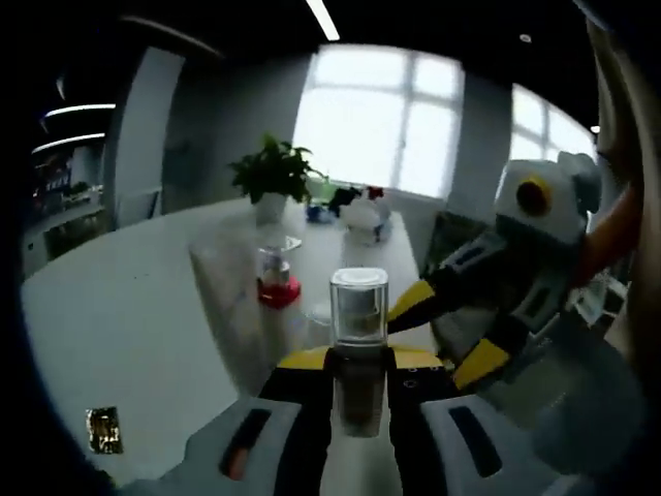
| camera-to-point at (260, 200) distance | 2.6 feet |
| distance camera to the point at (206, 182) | 7.7 feet |
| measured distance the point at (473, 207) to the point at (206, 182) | 10.9 feet |
